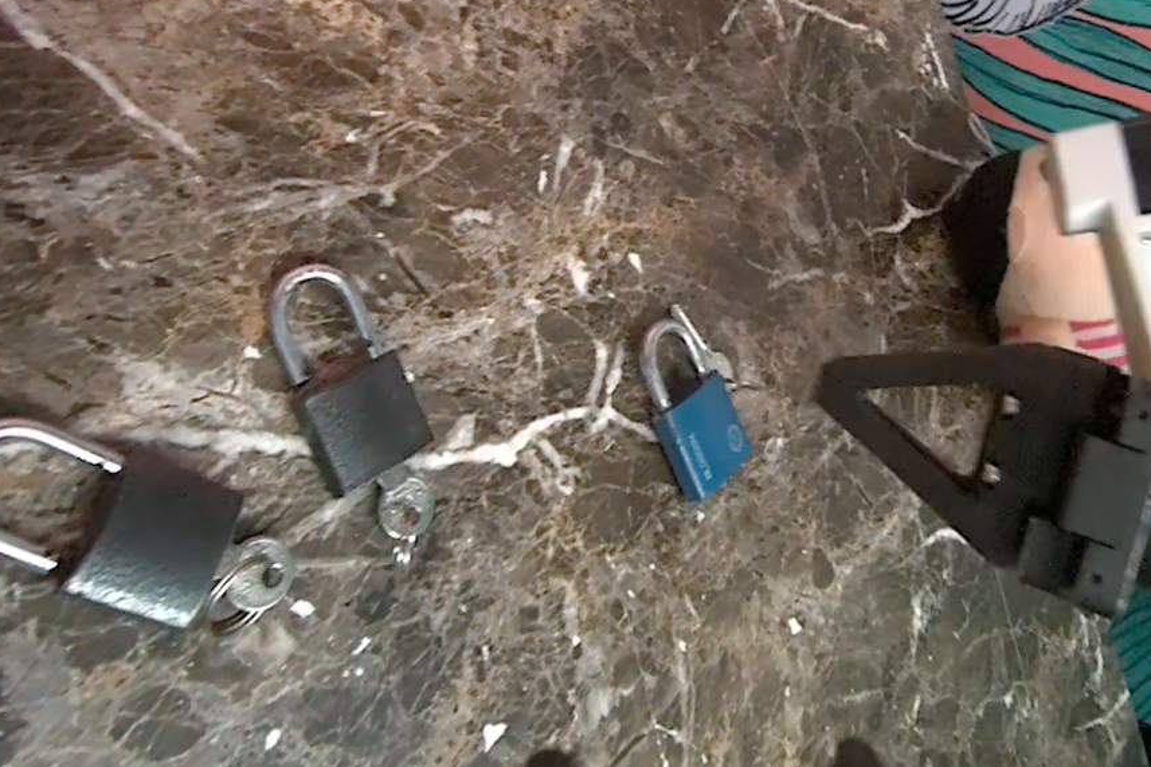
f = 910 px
Pulling the black padlock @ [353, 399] to centre it in the picture: is the leading edge its right or left side? Right
Would the black padlock get closer to the centre if the camera's view shifted left? Yes
